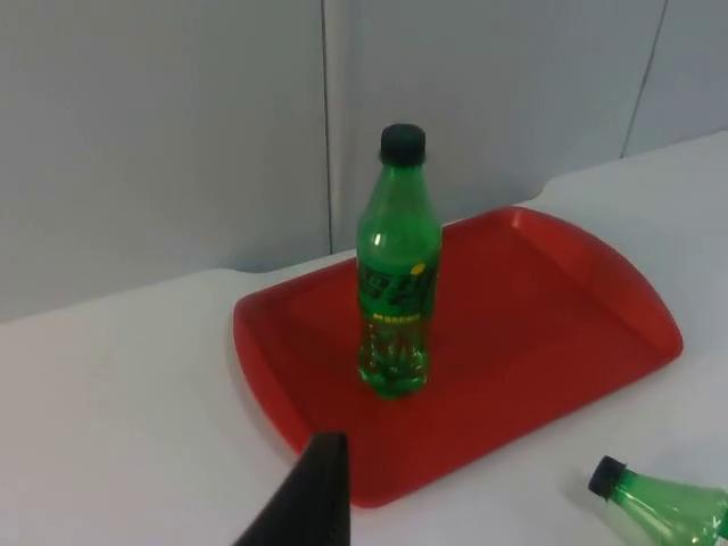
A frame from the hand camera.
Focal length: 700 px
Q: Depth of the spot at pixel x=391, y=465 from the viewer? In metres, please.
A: Somewhere near 0.541 m.
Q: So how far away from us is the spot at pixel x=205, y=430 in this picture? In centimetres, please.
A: The depth is 57.0 cm.
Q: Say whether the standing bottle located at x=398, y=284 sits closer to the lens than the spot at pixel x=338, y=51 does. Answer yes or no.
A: yes
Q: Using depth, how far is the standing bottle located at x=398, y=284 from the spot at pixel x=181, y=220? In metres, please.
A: They're about 0.275 m apart.
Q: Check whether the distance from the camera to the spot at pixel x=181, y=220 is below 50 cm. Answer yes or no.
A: no
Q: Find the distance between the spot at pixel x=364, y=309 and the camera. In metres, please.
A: That's 0.532 m.
